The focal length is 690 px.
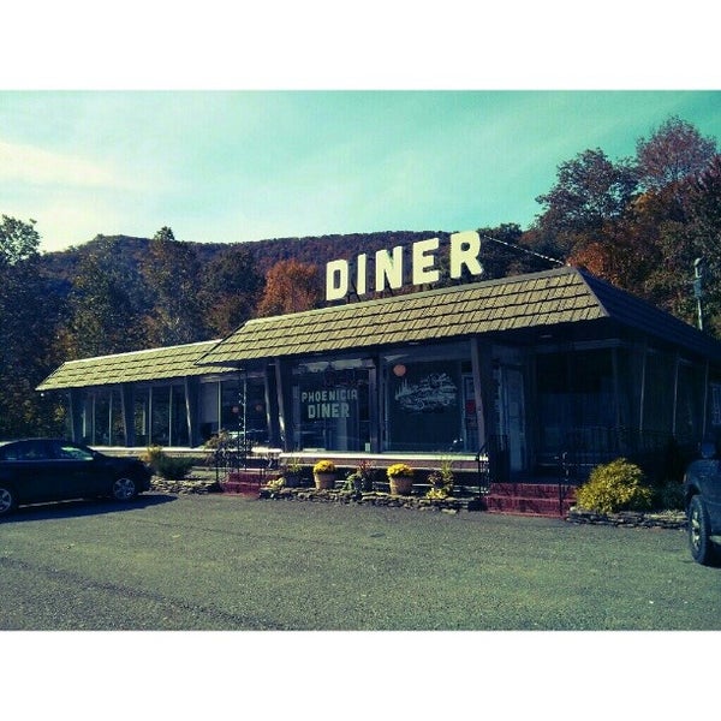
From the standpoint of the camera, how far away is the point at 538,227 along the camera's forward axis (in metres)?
63.0

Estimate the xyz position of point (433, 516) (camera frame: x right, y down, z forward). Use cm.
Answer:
(134, 288, 1270)

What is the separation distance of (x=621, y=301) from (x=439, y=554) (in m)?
7.79

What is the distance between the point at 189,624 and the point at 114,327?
51116 mm

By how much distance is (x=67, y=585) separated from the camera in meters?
8.01

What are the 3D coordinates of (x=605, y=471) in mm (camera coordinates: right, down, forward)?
(4168, 1895, 11719)

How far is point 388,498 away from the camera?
1430 cm

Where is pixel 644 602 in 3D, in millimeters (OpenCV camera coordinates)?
(2727, 2324, 6598)

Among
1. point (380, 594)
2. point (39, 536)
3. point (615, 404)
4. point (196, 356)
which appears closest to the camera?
point (380, 594)

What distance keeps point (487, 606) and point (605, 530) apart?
4822 millimetres

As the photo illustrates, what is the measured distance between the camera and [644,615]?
6.20 meters

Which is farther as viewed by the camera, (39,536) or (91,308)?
(91,308)

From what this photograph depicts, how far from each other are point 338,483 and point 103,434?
14847mm

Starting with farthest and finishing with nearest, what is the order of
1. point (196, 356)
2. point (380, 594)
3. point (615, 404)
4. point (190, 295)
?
point (190, 295), point (196, 356), point (615, 404), point (380, 594)

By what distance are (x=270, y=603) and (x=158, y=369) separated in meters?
18.8

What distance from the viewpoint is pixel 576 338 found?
15531 mm

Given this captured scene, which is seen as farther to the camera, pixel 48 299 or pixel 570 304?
pixel 48 299

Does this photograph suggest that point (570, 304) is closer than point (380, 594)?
No

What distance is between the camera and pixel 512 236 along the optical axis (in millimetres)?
61000

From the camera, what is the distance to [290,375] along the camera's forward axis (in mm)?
18656

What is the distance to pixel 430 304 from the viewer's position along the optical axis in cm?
1578

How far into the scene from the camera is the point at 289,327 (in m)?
18.6

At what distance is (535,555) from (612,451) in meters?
5.80
